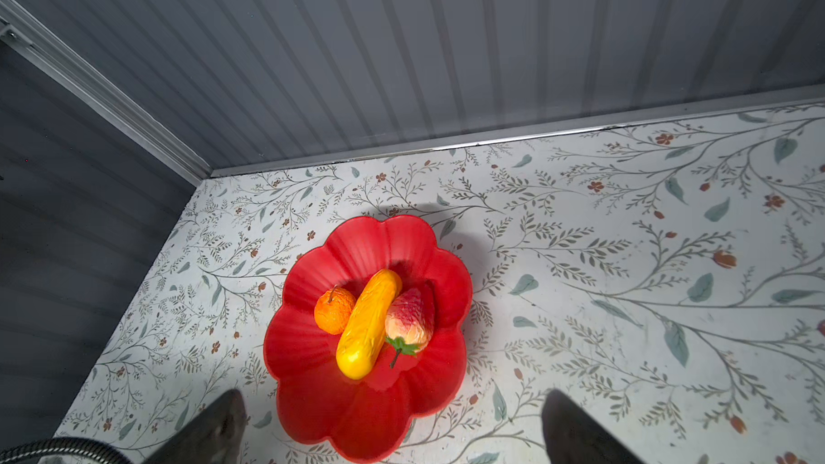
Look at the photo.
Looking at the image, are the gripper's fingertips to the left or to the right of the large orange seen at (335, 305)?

Right

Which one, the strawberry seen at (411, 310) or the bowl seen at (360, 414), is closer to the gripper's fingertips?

The strawberry

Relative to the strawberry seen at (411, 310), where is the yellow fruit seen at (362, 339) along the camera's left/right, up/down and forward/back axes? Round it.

Left 0.05 metres, down 0.03 metres, forward 0.01 metres

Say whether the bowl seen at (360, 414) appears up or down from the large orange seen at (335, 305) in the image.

Down

